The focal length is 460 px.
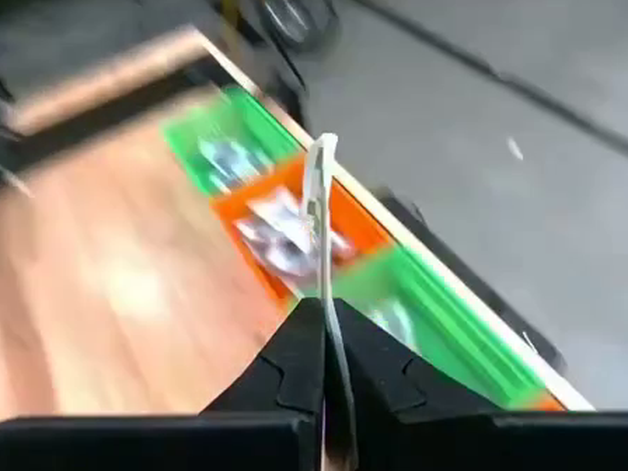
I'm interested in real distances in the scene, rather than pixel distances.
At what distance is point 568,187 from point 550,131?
28.9 centimetres

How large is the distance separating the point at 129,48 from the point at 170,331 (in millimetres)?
2622

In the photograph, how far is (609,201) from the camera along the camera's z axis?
1.504 metres

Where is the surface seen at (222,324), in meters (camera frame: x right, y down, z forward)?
(-0.086, 0.083, 0.418)

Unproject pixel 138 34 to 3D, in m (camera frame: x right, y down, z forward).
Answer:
(-1.061, -1.211, 2.655)

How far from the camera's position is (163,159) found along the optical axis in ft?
1.892

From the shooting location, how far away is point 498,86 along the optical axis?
193.5 cm

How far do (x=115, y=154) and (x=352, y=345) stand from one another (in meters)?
0.598

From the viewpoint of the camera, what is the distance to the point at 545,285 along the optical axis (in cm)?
133.9

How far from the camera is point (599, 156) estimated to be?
5.347ft

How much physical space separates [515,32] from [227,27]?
1478mm

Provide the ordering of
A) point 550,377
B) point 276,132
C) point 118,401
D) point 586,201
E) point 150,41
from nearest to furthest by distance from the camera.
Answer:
point 550,377, point 118,401, point 276,132, point 586,201, point 150,41

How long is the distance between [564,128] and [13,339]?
185.6cm

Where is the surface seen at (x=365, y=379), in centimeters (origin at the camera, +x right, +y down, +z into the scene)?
(0.7, 2.1, 6.8)

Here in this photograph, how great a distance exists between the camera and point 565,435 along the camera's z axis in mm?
36

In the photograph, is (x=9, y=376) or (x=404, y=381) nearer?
(x=404, y=381)

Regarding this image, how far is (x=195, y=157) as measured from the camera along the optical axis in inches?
20.91

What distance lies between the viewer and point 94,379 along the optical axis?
0.397 metres

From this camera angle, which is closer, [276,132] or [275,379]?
[275,379]

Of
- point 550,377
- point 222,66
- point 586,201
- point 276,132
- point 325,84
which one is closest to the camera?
point 550,377

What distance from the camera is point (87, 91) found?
690 millimetres

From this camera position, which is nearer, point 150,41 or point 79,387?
point 79,387

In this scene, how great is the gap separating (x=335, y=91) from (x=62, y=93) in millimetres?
1498
